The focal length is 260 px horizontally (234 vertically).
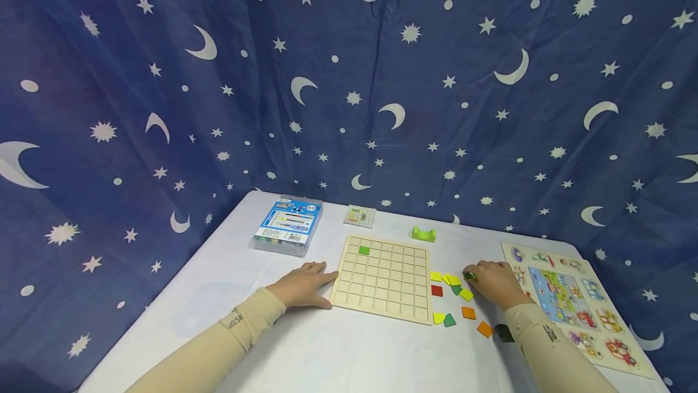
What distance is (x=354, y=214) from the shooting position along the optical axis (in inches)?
31.35

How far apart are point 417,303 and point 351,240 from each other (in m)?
0.232

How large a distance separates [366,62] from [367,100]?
0.270ft

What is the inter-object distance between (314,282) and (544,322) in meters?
0.399

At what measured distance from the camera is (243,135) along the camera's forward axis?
69.1cm

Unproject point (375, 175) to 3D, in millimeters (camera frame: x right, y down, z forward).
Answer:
(75, -66, 721)

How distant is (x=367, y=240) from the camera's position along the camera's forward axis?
712 millimetres

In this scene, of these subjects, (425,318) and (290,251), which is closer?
(425,318)

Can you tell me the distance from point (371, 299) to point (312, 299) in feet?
0.480

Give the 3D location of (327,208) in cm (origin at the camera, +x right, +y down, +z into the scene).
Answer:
(-6.5, 4.0, 80.2)

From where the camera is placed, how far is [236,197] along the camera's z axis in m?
0.809

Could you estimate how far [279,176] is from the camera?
2.557 ft

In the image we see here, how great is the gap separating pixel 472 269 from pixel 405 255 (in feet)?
0.535

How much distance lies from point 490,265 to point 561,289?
229 millimetres

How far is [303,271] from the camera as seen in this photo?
21.50 inches

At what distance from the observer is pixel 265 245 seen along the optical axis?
655 millimetres

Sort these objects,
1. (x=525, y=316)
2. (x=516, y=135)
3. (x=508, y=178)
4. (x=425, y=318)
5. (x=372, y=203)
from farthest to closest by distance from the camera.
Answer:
(x=372, y=203) → (x=508, y=178) → (x=516, y=135) → (x=425, y=318) → (x=525, y=316)

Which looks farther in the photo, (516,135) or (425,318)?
(516,135)

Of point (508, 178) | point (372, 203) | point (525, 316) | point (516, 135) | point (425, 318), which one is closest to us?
point (525, 316)

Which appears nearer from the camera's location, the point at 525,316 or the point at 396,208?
the point at 525,316

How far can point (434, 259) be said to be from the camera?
0.678 m

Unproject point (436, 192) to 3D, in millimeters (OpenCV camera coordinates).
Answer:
(253, -15, 749)

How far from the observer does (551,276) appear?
66.5 cm
